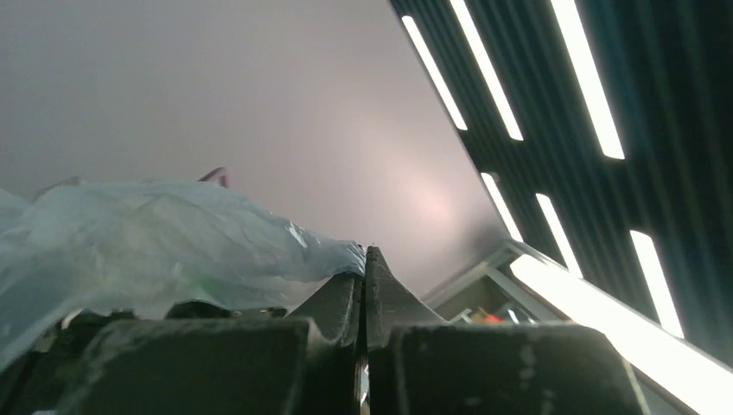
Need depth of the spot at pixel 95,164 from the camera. 0.63m.
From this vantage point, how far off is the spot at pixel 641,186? 2.07m.
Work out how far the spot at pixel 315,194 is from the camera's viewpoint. 0.74m.
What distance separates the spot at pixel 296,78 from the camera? 0.67m.
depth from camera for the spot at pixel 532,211 3.58m.
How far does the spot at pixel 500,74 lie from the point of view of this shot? 2.69m.
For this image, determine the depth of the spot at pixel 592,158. 2.31m.
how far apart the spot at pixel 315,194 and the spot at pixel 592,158 2.19m.
